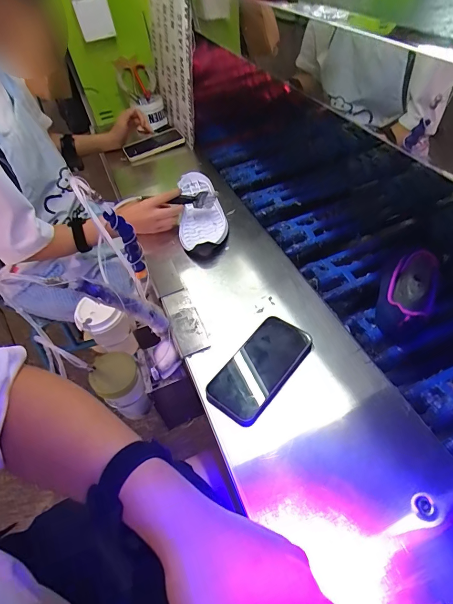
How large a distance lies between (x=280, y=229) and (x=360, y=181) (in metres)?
0.277

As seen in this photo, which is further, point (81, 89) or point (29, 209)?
point (81, 89)

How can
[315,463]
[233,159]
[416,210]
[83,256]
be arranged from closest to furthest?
1. [315,463]
2. [416,210]
3. [83,256]
4. [233,159]

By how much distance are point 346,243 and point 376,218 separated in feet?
0.375

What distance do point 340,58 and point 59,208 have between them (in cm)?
88.9

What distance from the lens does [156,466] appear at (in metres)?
0.272

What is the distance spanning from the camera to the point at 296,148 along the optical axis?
3.546 ft

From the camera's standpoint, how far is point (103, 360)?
0.570 m

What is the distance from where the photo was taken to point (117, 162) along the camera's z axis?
109.2cm

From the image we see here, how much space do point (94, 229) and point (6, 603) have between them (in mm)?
620

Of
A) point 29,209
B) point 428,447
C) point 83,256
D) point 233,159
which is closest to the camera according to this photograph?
point 428,447

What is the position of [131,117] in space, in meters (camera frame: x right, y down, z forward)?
(-0.271, -0.526, 1.000)

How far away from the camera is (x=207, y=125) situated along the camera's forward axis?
1226mm

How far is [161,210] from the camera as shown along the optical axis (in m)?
0.703

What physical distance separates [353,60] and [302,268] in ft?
2.263

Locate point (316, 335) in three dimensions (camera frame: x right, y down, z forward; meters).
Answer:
(0.138, 0.052, 0.537)

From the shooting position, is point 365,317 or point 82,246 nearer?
point 365,317

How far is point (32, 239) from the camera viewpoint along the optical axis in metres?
0.687

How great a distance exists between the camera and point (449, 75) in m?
0.758

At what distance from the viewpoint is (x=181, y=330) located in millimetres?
562

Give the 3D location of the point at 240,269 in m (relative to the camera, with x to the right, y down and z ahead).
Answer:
(0.025, -0.060, 0.648)

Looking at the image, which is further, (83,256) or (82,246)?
(83,256)

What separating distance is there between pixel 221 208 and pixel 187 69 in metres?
0.392
